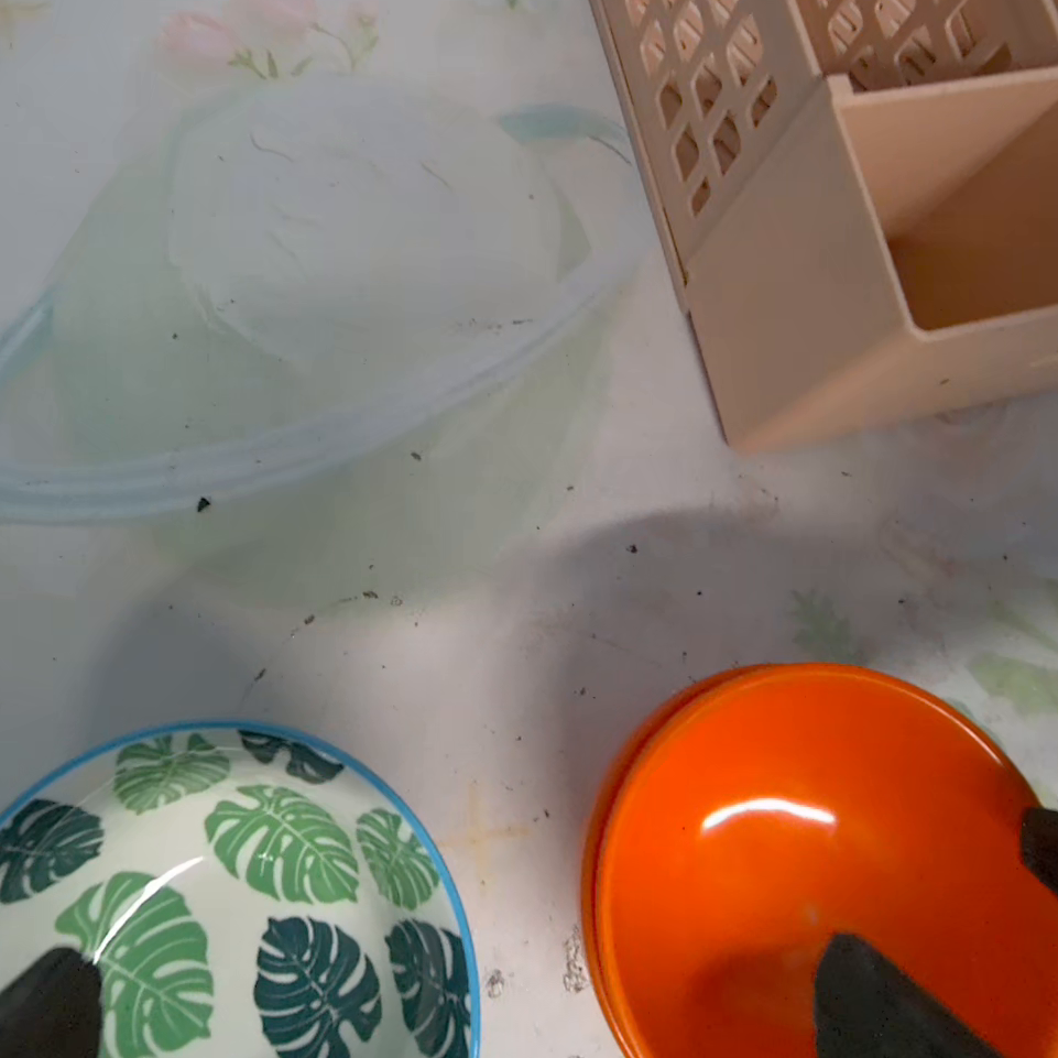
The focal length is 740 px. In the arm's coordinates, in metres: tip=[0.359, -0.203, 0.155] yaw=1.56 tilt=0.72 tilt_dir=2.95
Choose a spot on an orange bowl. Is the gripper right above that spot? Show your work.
Orange bowl: pixel (802, 808)
Where the gripper would land: (405, 840)
Offset right in the picture ≈ 0.112 m
Offset up in the picture ≈ 0.001 m
Picture right, in the arm's axes = (cos(yaw), sin(yaw)) = (cos(1.56), sin(1.56)) = (0.011, 1.000)
Picture up, in the arm's axes = (-sin(yaw), cos(yaw)) = (-1.000, 0.011)
Move = offset right * picture right + offset up * picture up = 0.112 * (0.011, 1.000) + 0.001 * (-1.000, 0.011) = (0.000, 0.112) m
Target = tip + move = (0.359, -0.203) + (0.000, 0.112) = (0.359, -0.091) m
Distance to move = sqrt(0.000^2 + 0.112^2) = 0.112 m
Lined up (within 0.02 m)? 0.112 >= 0.02, so no
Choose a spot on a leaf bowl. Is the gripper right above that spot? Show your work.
Leaf bowl: pixel (215, 854)
Where the gripper would land: (405, 840)
Offset right in the picture ≈ -0.049 m
Offset up in the picture ≈ -0.009 m
Picture right, in the arm's axes = (cos(yaw), sin(yaw)) = (cos(1.56), sin(1.56)) = (0.011, 1.000)
Picture up, in the arm's axes = (-sin(yaw), cos(yaw)) = (-1.000, 0.011)
Move = offset right * picture right + offset up * picture up = -0.049 * (0.011, 1.000) + (-0.009) * (-1.000, 0.011) = (0.008, -0.049) m
Target = tip + move = (0.359, -0.203) + (0.008, -0.049) = (0.367, -0.252) m
Distance to move = sqrt(0.008^2 + (-0.049)^2) = 0.050 m
Lined up (within 0.02 m)? 0.050 >= 0.02, so no
